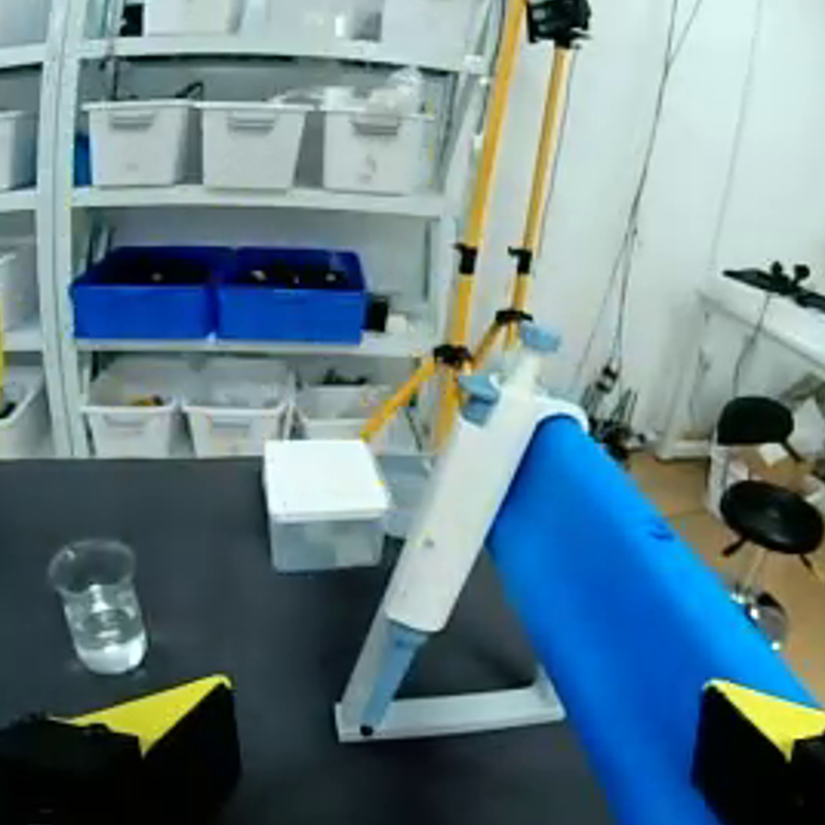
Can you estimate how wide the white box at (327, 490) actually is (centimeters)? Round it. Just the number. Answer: 11
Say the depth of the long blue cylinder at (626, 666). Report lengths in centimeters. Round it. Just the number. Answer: 18
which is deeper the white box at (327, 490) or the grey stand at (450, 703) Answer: white box
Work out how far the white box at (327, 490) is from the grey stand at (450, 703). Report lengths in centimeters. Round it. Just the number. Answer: 22
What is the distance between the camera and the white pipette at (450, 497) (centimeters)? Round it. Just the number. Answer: 27
